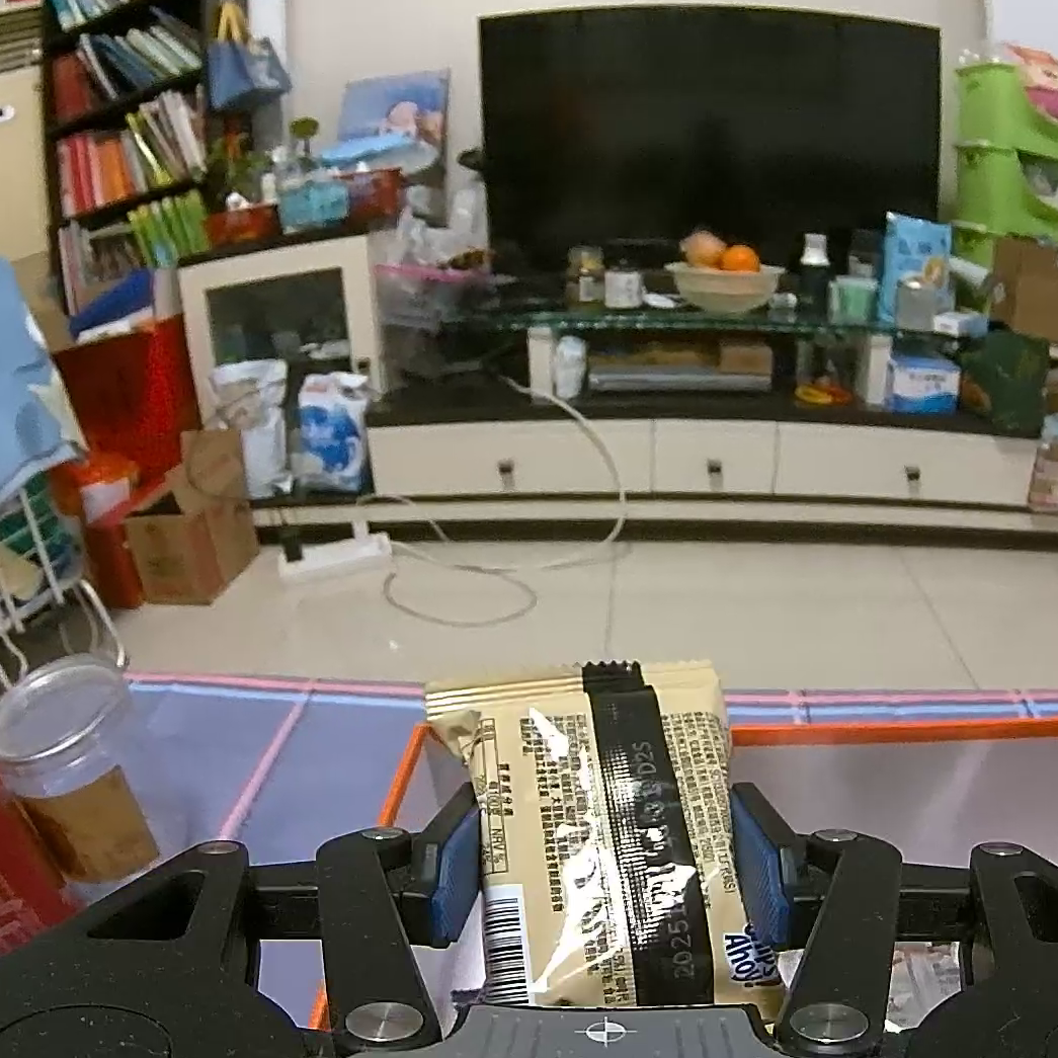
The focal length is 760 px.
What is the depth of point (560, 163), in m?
1.410
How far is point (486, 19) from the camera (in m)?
1.226
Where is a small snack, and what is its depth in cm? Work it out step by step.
Location: (601, 765)
Edge pixels: (483, 876), (730, 825)
Span in pixels = √((730 − 483)² + (876 − 825)²) = 252 px
Physical span ≈ 4.3 cm
Depth = focal length × physical span / span in pixels = 760 × 4.3 / 252 = 13.0 cm
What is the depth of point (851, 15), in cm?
115.4
